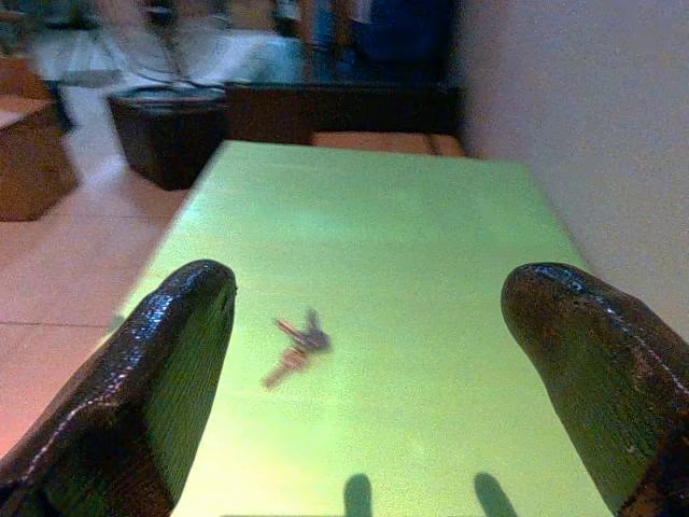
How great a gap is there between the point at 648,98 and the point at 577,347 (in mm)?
370

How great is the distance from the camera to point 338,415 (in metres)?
0.28

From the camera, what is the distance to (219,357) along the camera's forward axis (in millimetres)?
92

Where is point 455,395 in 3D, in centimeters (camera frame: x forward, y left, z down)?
(29.5, -7.4, 9.4)

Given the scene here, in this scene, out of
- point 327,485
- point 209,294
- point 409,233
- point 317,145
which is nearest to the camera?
point 209,294

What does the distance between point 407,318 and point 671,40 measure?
0.29m

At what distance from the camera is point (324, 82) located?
0.89 m

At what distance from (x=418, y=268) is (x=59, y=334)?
933mm

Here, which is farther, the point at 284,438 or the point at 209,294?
the point at 284,438

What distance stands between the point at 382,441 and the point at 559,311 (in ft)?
0.70

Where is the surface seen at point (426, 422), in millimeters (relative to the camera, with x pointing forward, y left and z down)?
(280, -52, 107)

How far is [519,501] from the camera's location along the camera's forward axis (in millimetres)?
243

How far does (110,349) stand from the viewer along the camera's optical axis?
0.07m

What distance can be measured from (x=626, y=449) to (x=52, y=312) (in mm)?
1224

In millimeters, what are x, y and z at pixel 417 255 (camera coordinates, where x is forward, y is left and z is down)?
(421, -69, 0)

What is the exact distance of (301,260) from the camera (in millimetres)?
411

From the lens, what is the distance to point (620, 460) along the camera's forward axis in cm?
6.9

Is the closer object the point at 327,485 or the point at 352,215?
the point at 327,485

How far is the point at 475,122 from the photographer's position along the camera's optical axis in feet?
2.69

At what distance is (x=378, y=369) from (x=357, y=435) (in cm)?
5.2

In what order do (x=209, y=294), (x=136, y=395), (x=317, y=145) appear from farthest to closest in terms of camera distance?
1. (x=317, y=145)
2. (x=209, y=294)
3. (x=136, y=395)

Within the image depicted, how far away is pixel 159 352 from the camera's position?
65mm

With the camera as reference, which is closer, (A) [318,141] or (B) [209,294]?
(B) [209,294]
